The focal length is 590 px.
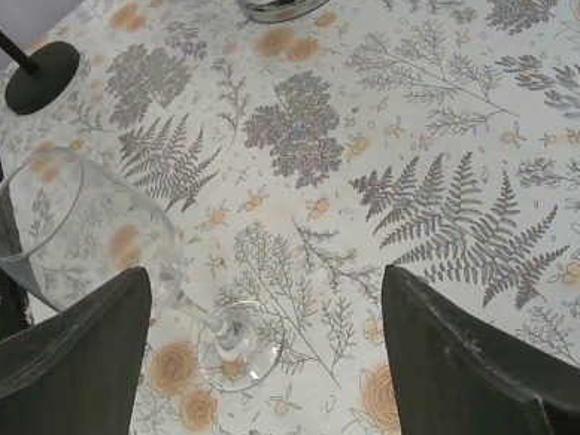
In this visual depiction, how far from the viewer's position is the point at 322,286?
1.341 ft

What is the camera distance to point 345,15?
0.55m

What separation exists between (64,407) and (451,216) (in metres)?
0.34

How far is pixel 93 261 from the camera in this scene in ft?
0.89

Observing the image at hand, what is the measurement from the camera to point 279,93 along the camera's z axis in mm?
531

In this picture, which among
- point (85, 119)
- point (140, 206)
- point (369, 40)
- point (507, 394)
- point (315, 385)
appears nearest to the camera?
point (507, 394)

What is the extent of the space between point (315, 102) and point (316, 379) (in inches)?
9.46

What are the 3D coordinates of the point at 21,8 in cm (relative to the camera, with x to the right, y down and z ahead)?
(-39.2, -30.5, 83.0)

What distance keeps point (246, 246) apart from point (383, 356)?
14.5cm

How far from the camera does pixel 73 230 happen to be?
0.26m

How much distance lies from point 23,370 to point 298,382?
0.32 metres

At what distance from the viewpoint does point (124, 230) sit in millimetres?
279

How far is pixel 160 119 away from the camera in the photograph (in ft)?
1.95

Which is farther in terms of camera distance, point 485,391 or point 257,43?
point 257,43

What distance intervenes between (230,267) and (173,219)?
0.09 metres

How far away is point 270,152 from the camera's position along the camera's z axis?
49.8cm

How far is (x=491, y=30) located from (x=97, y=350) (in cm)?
43.8

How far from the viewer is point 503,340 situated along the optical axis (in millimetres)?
97

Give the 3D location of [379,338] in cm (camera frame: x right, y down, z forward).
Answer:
(5.6, 7.6, 37.2)

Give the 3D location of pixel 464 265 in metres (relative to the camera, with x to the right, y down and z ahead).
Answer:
(0.109, 0.030, 0.371)

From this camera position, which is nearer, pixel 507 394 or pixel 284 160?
pixel 507 394

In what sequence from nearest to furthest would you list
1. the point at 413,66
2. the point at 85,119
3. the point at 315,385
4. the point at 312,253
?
the point at 315,385 < the point at 312,253 < the point at 413,66 < the point at 85,119

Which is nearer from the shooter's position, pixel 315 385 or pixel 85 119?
pixel 315 385
